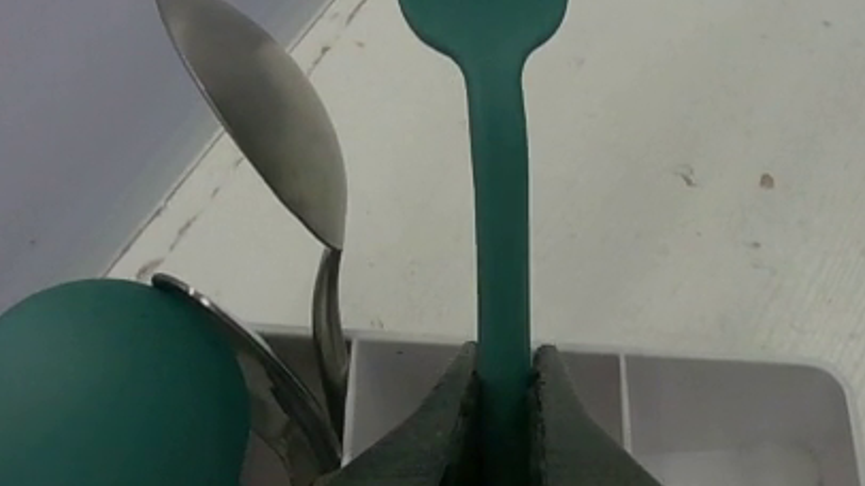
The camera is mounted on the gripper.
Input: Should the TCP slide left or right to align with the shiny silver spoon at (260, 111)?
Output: left
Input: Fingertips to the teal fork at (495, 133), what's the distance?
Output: approx. 5.2 centimeters
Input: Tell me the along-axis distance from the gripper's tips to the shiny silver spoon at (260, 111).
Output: approx. 2.0 centimeters
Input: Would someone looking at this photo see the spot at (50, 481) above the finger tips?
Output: nope
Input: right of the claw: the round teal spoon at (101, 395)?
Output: nope
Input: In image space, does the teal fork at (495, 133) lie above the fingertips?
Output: yep
